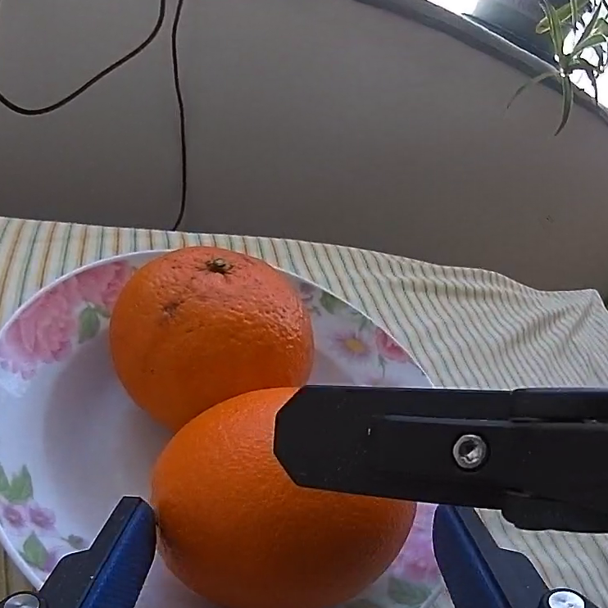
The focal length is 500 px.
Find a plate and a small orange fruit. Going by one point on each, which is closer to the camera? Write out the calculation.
Plate: pixel (62, 443), depth ≈ 15.2 cm
Small orange fruit: pixel (249, 539), depth ≈ 10.6 cm
Comparison: 10.6 < 15.2
Closer: small orange fruit
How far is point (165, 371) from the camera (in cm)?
14.9
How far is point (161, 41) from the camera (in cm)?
33.9
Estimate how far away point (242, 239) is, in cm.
29.8
